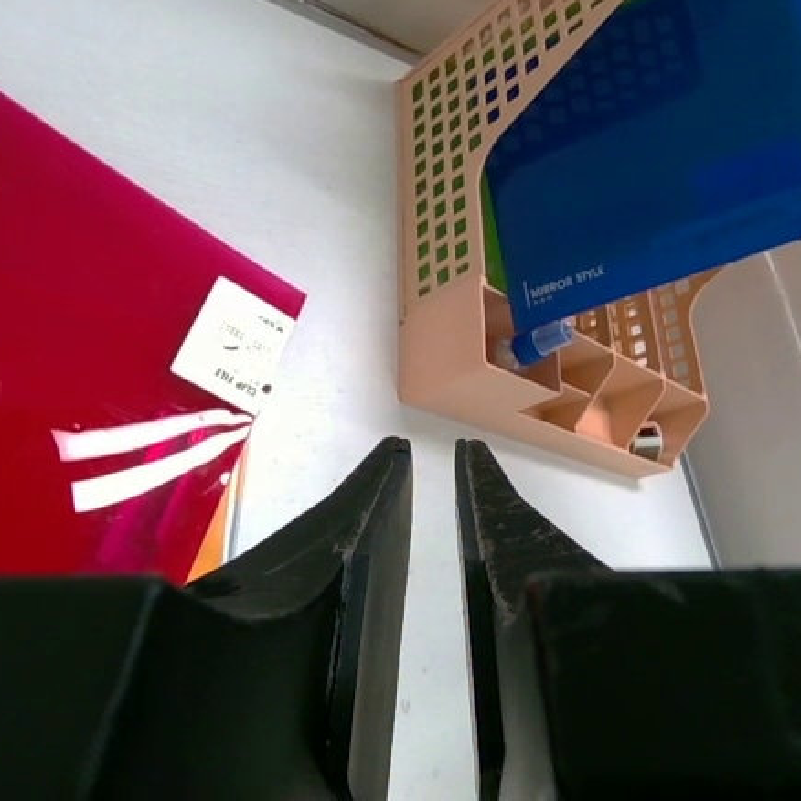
Prompt: In the camera view, which side of the red notebook, left or right, faces away from the gripper?
Response: left

Prompt: Would moving the gripper right in the camera's view bring it closer to the red notebook?
Response: no

